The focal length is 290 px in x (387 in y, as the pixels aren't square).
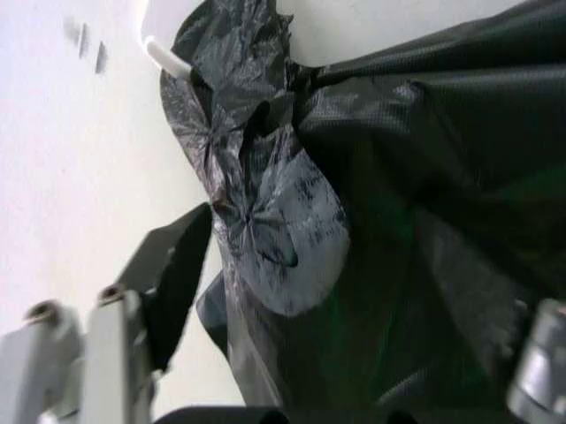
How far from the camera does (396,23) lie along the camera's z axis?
12.9cm

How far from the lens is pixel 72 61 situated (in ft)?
0.61

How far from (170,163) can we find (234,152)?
3.76 inches

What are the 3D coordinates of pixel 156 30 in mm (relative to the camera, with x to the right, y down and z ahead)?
(-70, -78, 162)

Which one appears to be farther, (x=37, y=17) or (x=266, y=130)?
(x=37, y=17)

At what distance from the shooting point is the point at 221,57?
12.5cm

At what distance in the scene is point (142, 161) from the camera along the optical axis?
20.1 cm

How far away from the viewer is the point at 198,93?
0.12 metres

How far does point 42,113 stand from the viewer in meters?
0.21

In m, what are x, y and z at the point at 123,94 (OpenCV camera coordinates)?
(-0.102, -0.059, 0.185)

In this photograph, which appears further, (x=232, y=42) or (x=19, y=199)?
(x=19, y=199)

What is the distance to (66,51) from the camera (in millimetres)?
185

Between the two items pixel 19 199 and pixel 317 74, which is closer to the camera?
pixel 317 74

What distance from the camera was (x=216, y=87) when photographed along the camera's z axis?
0.405 ft

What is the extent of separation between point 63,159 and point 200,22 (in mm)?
166

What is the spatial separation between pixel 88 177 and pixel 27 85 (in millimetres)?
60

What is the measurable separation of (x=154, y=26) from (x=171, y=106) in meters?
0.05

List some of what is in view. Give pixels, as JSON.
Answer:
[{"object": "white wall hook", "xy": [163, 57]}, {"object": "knot", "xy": [248, 218]}]
